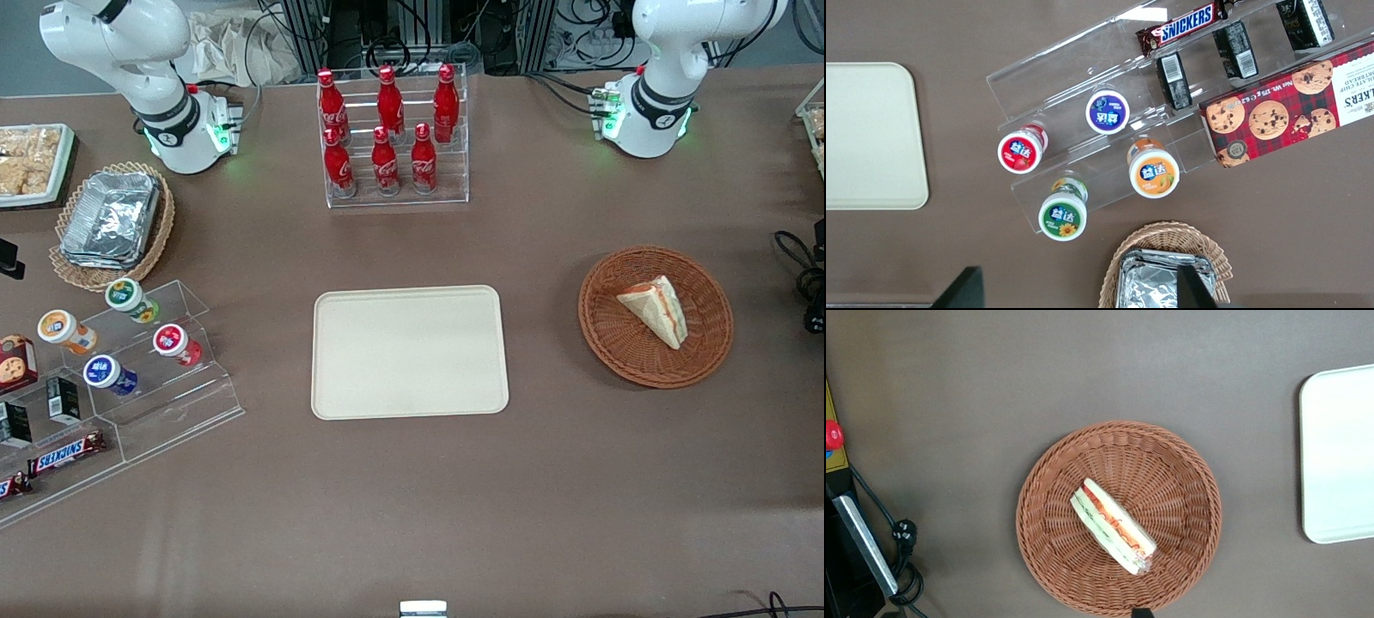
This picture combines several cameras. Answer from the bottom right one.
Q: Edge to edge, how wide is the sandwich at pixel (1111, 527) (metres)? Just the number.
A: 0.055
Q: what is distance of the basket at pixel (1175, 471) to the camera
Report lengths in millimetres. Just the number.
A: 576
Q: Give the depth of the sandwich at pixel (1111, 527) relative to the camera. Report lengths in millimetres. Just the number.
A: 514
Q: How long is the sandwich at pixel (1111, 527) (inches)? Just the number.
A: 5.8
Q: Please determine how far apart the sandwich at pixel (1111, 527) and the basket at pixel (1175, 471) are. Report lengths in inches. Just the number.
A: 5.6
